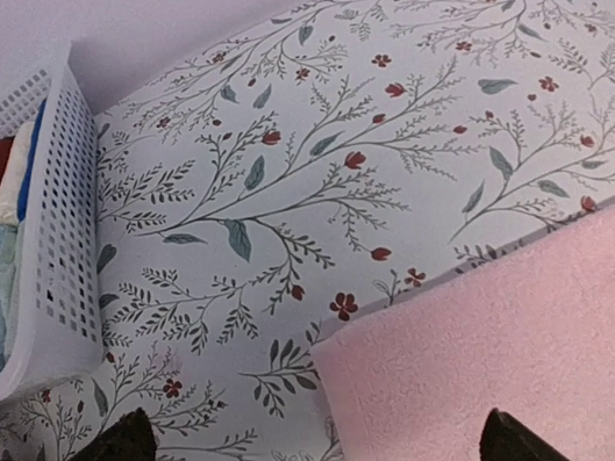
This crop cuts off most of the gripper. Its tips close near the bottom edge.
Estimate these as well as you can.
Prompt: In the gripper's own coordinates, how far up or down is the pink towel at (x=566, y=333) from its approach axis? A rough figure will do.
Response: The gripper should go 4 centimeters down.

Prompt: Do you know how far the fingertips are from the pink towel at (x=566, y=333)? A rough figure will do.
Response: The pink towel at (x=566, y=333) is 17 centimeters away.

